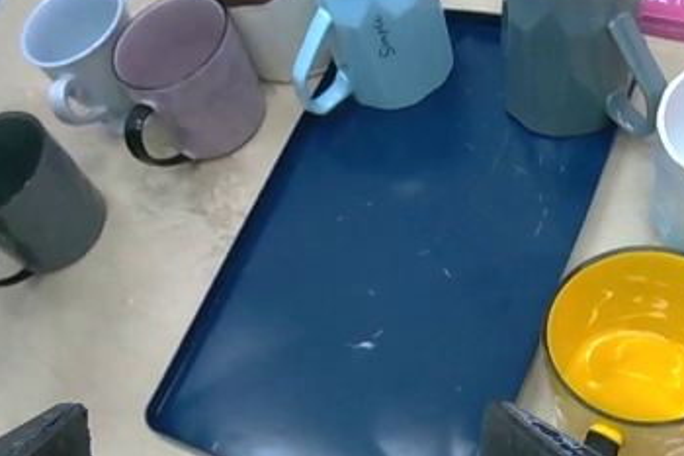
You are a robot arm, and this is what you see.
Q: Coming at the dark grey mug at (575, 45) from the side nearest the gripper: is that from the right or left in the image? Return JSON.
A: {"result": "left"}
Q: Coming at the handle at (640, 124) from the side nearest the gripper: is that from the right or left in the image? Return JSON.
A: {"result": "left"}
